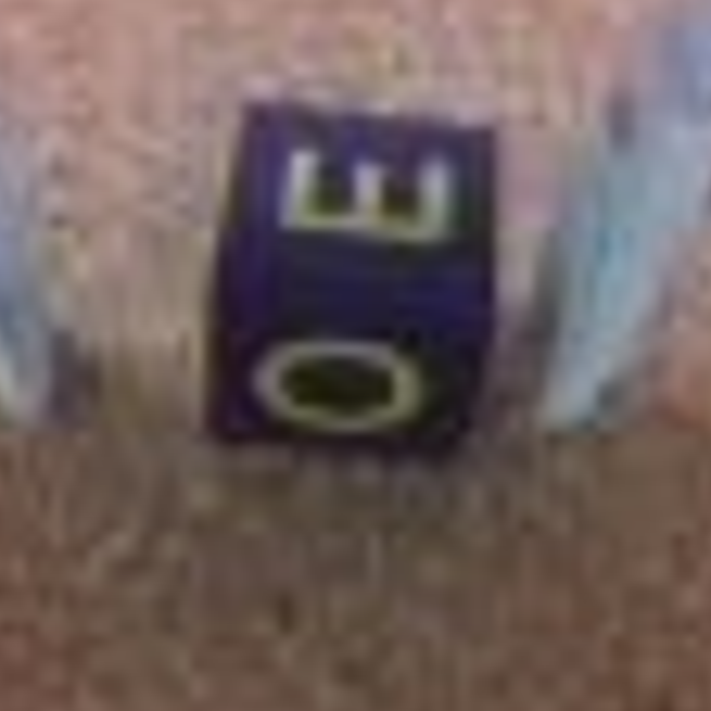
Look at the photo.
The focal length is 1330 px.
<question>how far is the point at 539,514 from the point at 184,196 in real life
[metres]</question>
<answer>0.078 m</answer>
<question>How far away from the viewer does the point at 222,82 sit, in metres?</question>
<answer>0.235 m</answer>
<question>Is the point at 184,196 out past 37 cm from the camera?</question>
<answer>No</answer>
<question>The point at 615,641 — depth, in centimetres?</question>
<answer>17.4 cm</answer>
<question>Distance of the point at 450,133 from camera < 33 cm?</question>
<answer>Yes</answer>
